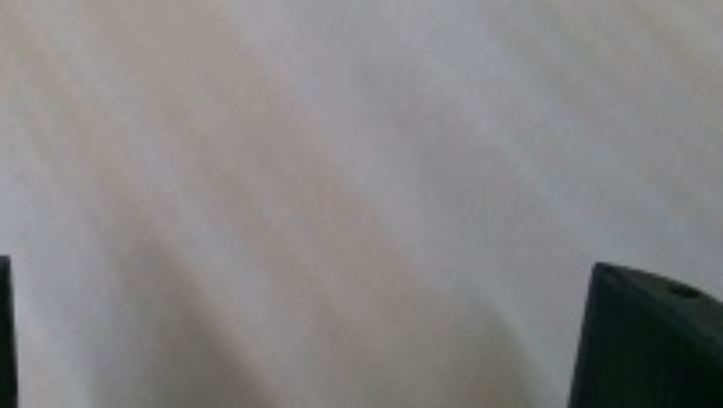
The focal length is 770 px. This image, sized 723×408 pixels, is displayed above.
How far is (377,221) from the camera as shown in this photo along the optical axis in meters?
0.130

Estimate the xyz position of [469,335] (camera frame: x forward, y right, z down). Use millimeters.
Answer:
(127, 17, 21)

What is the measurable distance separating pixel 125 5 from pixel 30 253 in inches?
1.87

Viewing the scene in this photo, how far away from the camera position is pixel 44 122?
0.130m

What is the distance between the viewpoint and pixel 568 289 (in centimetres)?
13.0

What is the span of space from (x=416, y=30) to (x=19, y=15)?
0.232ft

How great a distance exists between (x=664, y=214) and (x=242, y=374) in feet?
0.236

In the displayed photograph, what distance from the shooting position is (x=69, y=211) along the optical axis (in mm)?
127

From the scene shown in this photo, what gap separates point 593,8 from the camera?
13.9 centimetres

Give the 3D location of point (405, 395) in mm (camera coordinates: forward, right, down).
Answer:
(124, 7, 30)

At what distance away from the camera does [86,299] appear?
124 millimetres

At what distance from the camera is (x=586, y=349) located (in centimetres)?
9.6

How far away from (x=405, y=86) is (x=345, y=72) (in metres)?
0.010

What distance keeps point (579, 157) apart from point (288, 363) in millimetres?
58

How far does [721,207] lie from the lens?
0.439 ft

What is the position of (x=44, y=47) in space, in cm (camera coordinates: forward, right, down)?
(13.2, -5.7, -2.8)

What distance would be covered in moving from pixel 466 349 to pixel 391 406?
0.015 metres

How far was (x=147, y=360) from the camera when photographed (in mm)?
122
